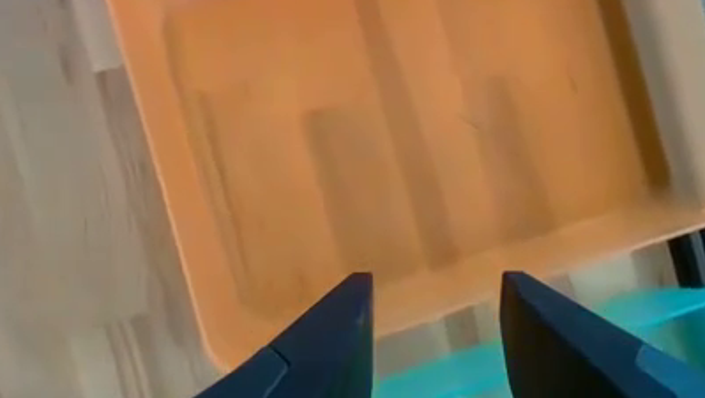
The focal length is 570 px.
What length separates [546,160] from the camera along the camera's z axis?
0.314 m

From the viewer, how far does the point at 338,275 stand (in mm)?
299

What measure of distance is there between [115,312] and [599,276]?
0.257 metres

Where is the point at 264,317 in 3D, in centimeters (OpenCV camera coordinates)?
(-4.4, 6.0, 29.3)

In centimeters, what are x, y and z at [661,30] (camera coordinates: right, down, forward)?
(16.2, -8.8, 28.7)

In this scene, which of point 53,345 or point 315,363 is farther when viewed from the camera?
point 53,345

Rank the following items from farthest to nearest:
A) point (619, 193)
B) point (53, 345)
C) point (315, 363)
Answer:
point (619, 193) > point (53, 345) > point (315, 363)

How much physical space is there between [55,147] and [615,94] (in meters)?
0.298

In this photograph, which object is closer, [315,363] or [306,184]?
[315,363]

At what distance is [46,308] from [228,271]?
0.085 m

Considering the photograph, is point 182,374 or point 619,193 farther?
point 619,193

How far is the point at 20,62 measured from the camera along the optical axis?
28.4 cm

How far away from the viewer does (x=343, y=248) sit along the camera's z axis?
0.983ft

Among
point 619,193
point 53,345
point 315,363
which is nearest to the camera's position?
point 315,363

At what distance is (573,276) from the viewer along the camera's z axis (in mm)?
314

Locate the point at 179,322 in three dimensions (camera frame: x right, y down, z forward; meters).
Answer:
(-0.085, 0.061, 0.288)

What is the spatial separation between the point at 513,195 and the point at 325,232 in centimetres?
10.5

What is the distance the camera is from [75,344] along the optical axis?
28.2cm

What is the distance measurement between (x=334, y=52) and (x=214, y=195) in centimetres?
9.7

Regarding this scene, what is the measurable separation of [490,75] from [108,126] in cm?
19.9

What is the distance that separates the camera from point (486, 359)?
29.6 centimetres

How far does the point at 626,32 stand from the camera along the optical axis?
0.311 metres

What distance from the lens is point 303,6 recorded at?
301mm
